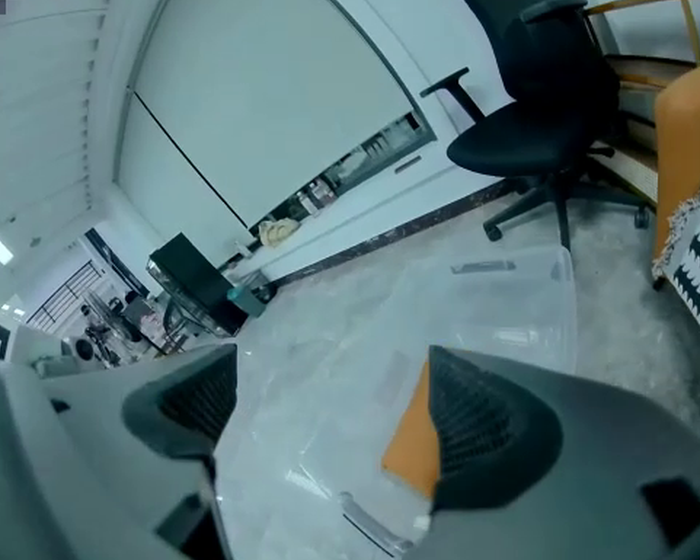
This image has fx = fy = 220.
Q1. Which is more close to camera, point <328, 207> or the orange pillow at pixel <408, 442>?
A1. The orange pillow at pixel <408, 442>

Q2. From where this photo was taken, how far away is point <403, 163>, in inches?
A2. 44.0 in

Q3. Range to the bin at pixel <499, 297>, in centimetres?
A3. 66.7 cm

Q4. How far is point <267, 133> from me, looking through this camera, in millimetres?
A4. 1197 mm

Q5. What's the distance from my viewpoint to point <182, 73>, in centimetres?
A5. 91.5 cm

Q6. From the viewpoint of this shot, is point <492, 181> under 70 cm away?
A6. No

